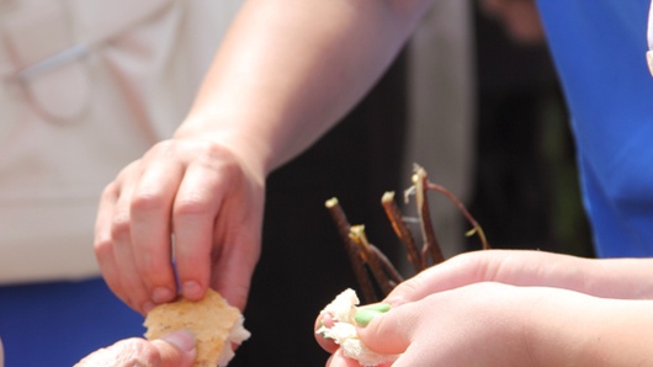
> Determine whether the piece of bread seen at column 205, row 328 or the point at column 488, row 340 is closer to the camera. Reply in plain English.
Should be the point at column 488, row 340.
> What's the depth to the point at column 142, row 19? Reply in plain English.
It's about 43.2 in away.
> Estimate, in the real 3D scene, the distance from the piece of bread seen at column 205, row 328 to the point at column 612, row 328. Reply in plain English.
~12.5 in
